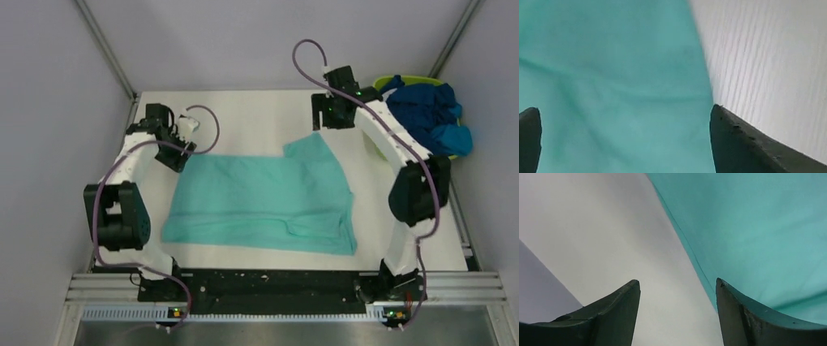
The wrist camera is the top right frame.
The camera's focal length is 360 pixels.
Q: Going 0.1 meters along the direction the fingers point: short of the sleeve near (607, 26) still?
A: yep
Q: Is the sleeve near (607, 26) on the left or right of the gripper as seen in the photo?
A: left
